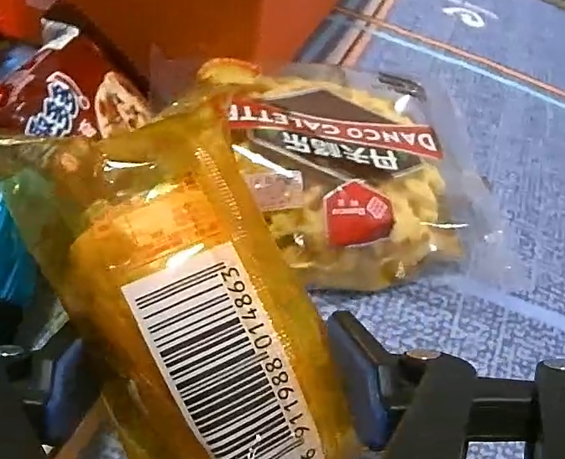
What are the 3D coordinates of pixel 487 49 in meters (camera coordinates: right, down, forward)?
(0.120, -0.101, 0.339)

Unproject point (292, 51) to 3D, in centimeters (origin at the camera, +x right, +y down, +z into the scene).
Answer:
(0.5, -8.3, 28.5)

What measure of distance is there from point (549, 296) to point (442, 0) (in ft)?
0.777

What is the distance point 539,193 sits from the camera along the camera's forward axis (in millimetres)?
254

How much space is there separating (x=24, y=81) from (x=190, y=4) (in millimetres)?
76

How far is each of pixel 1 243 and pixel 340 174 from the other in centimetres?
10.3

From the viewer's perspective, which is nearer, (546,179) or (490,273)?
(490,273)

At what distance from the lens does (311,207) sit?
0.610 feet

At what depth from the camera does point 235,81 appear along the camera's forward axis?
212mm

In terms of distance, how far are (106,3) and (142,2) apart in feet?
0.057

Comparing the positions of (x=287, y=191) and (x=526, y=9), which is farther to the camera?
(x=526, y=9)

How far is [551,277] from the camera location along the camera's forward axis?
0.719 ft

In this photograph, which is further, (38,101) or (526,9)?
(526,9)

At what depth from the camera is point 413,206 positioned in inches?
8.00

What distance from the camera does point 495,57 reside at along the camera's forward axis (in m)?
0.334

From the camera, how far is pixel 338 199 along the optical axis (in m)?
0.189

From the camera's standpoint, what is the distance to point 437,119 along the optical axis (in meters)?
0.270

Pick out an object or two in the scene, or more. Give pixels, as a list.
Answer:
- yellow snack packet [200,300]
